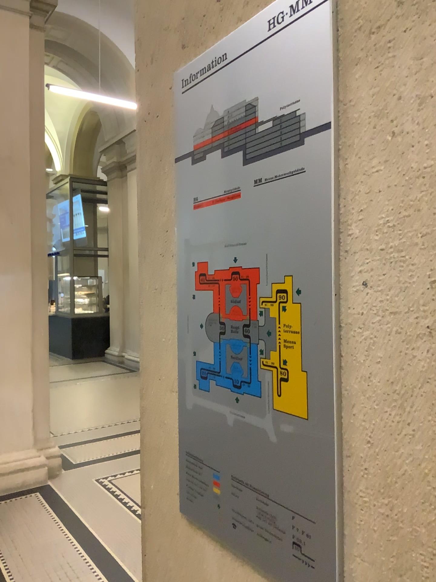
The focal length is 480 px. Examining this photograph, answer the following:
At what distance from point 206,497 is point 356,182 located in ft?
2.11

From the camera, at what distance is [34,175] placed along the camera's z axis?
4102 mm

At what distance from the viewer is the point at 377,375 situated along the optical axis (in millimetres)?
613

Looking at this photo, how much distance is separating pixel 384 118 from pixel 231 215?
1.03ft

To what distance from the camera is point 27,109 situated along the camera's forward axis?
4.07 meters

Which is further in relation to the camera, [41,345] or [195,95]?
[41,345]

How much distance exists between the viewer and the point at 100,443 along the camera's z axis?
15.9 feet

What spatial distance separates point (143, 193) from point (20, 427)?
3574 millimetres

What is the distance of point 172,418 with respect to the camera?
3.43ft

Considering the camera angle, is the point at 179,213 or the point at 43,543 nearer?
the point at 179,213

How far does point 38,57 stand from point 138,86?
12.0 feet

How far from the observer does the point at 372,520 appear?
2.04ft

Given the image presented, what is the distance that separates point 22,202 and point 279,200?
3.75 m

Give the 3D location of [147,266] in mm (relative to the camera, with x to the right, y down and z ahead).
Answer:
(-162, -43, 1129)

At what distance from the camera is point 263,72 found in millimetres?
770

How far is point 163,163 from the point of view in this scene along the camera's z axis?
1.06m

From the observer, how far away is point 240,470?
2.72 ft

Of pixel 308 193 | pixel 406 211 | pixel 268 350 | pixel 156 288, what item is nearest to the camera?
pixel 406 211

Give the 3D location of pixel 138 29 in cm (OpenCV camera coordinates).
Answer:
(-19, -61, 116)

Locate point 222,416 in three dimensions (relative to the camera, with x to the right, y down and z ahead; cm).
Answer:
(1, 24, 87)

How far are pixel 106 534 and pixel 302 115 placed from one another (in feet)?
10.6

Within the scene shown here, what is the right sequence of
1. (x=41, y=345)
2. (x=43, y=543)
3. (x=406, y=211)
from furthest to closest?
1. (x=41, y=345)
2. (x=43, y=543)
3. (x=406, y=211)
